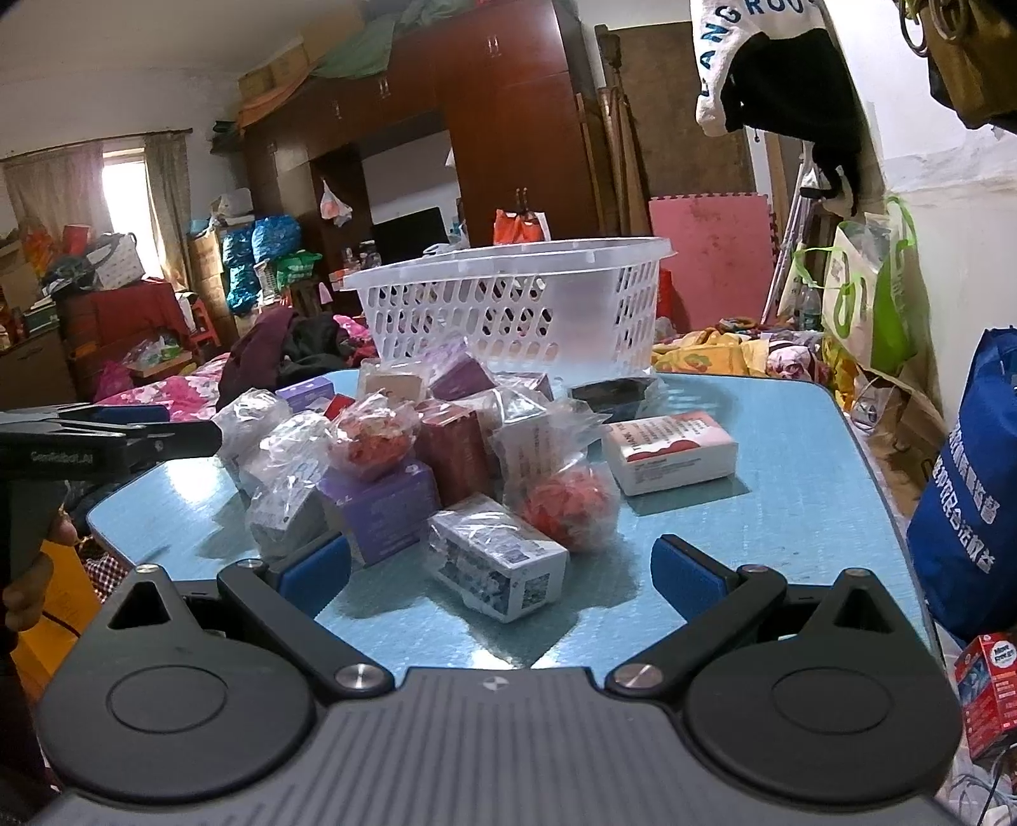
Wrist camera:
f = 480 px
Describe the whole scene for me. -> A pile of small boxes and plastic-wrapped items sits on a light blue table, with a white plastic basket behind it. The black jaws of a gripper with blue pads are in the foreground, and part of another gripper is held at the left. The room around is cluttered, with dark reddish-brown cabinets, bags, clothes and a curtained window.
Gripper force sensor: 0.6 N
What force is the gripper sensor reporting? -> 0.6 N
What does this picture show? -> A gripper faces a heap of small boxes and wrapped items on a blue table in a cluttered room.
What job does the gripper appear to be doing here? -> It seems to be sorting or picking up small packaged items from a table, perhaps to put them in the basket.
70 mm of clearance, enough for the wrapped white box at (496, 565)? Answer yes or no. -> yes
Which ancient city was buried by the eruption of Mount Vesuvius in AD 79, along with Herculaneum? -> Pompeii
